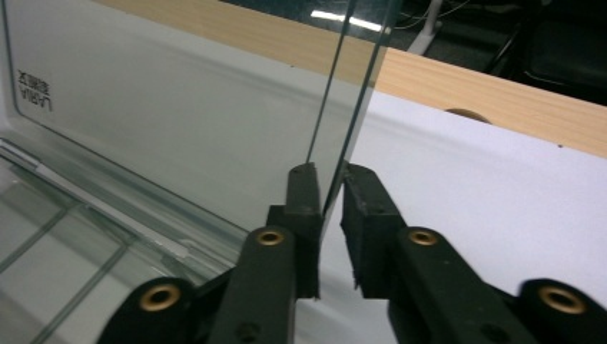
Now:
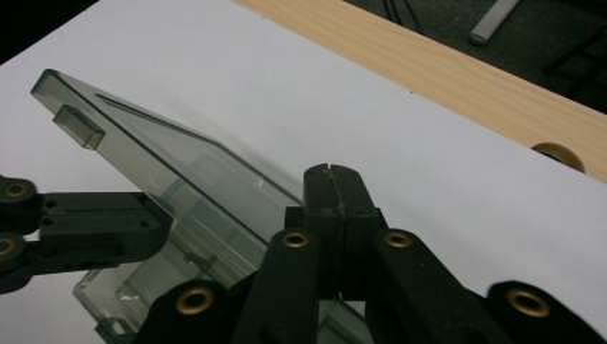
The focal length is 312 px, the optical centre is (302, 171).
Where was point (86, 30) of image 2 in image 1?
out of view
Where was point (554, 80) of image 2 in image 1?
hidden
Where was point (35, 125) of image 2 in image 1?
out of view
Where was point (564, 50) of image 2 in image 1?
hidden
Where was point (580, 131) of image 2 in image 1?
[485, 96]
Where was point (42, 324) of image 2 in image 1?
out of view
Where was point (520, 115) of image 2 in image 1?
[421, 86]
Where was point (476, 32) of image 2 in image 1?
hidden
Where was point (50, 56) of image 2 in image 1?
out of view
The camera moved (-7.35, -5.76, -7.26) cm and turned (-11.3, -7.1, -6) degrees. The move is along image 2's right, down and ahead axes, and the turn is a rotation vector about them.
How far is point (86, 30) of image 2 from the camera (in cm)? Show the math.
Match in image 1: out of view, so can't triangulate
Estimated depth ≈ 37.9 cm
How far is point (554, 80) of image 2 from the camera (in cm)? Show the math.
Match in image 1: hidden, so can't triangulate
Estimated depth ≈ 108.7 cm
